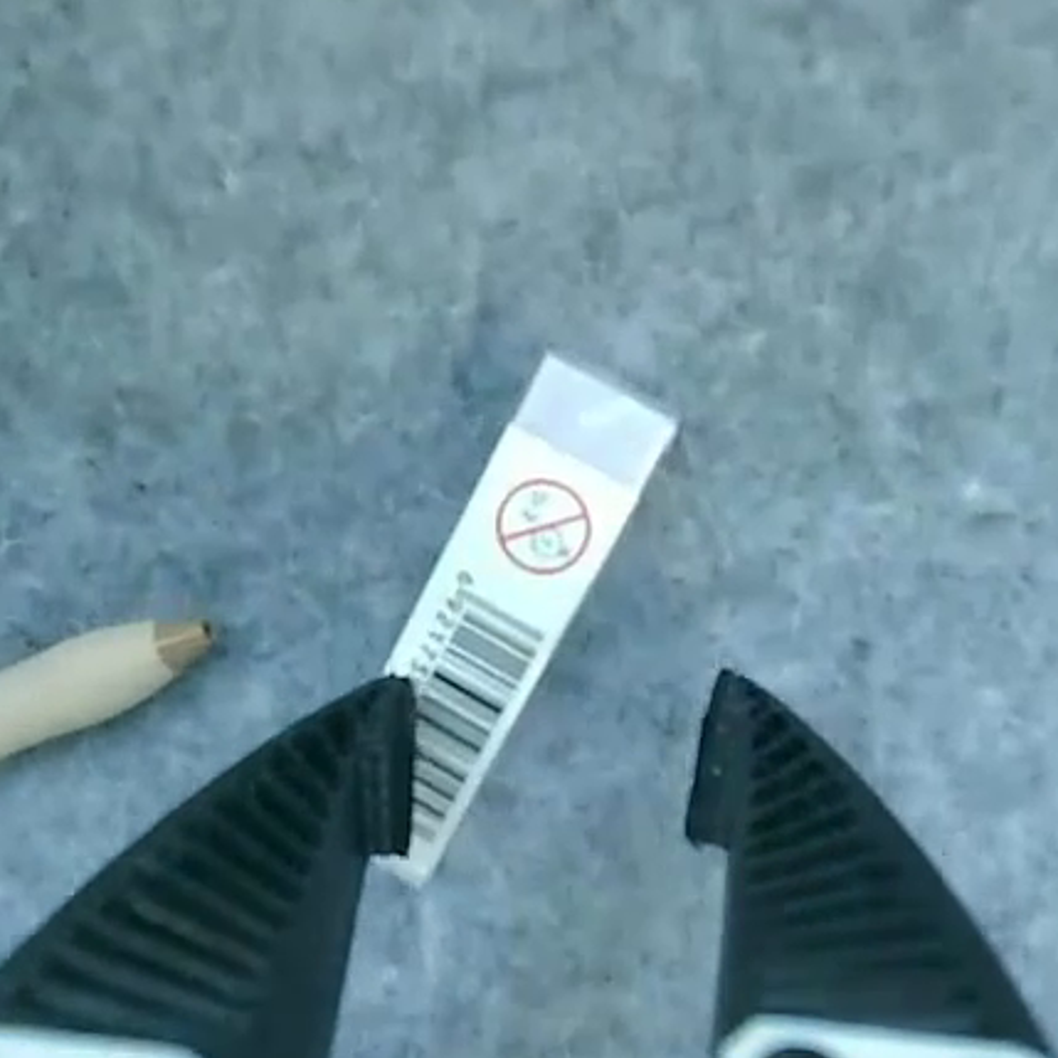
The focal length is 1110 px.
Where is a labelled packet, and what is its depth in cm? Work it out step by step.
Location: (529, 590)
Opposite edges: (426, 587), (551, 656)
Apparent size = sqrt((551 - 426)**2 + (656 - 587)**2) = 143 px
Physical size ~ 1.5 cm
Depth = focal length * physical size / apparent size = 1110 * 1.5 / 143 = 11.6 cm
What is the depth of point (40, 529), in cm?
14.3
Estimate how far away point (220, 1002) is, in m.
0.08
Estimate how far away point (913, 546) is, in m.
0.12
